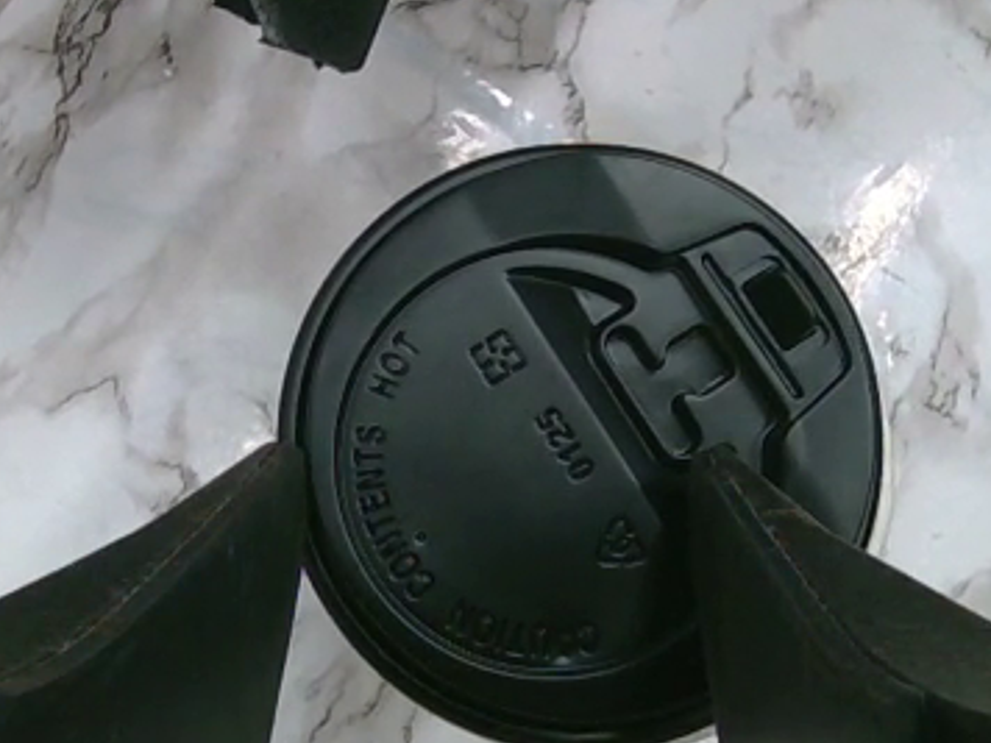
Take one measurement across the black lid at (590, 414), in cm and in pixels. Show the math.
Physical size ≈ 8.4 cm
Edges: (376, 664), (768, 208)
Size in the image = √((768 - 376)² + (664 - 208)²) = 601 px
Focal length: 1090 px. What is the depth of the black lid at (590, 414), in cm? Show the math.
Distance = focal length · physical size / size in the image = 1090 · 8.4 / 601 = 15.2 cm
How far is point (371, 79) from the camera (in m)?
0.28
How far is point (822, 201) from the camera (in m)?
0.29
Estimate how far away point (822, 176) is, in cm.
29.3
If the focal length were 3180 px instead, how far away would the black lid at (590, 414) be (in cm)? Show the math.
Distance = focal length · physical size / size in the image = 3180 · 8.4 / 601 = 44.4 cm
